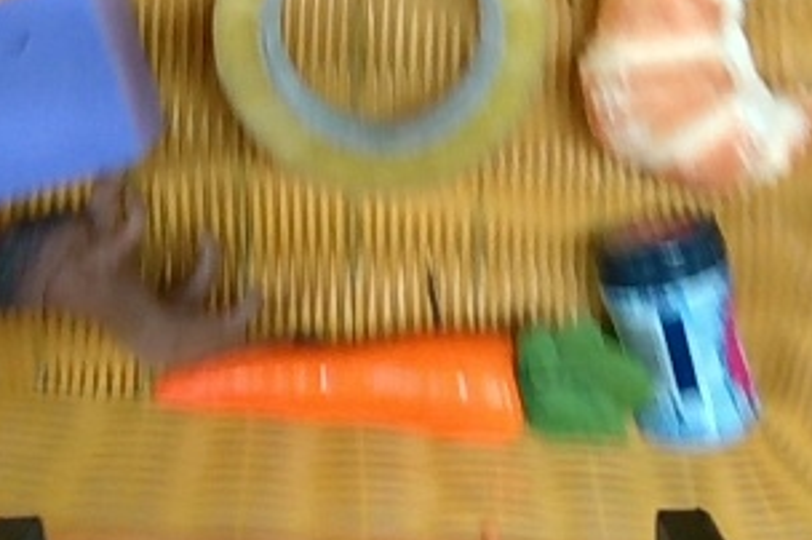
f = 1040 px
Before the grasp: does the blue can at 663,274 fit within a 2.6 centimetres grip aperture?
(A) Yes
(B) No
(B) No
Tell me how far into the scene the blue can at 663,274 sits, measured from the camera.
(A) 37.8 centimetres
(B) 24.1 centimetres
(A) 37.8 centimetres
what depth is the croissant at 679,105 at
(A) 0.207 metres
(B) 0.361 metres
(B) 0.361 metres
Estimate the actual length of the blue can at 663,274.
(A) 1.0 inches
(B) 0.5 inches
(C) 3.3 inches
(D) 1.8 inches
(C) 3.3 inches
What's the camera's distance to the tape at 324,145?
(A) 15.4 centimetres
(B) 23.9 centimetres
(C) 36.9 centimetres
(C) 36.9 centimetres
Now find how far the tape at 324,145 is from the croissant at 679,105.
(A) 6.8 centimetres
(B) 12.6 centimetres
(B) 12.6 centimetres
